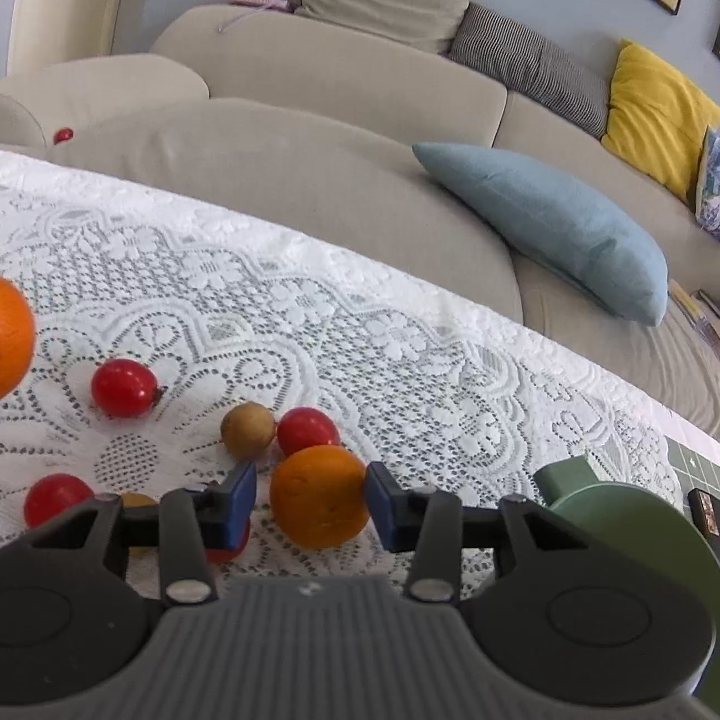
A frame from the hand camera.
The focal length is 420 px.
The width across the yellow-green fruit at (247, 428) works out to 28 mm.
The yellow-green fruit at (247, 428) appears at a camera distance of 189 mm.
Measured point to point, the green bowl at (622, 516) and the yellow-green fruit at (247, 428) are 181 mm apart.
